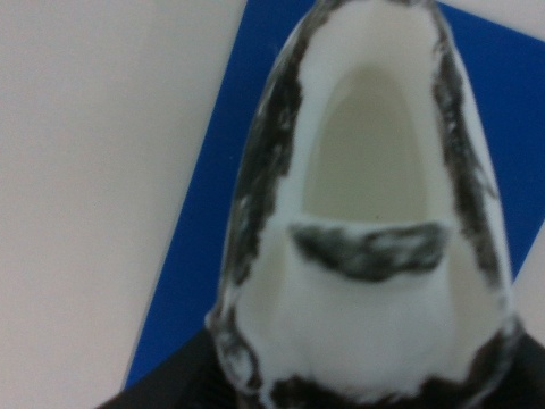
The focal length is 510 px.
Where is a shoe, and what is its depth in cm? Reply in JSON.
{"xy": [362, 318], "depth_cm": 8.7}
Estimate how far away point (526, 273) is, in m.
0.16
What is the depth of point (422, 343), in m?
0.09
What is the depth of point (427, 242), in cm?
10.0
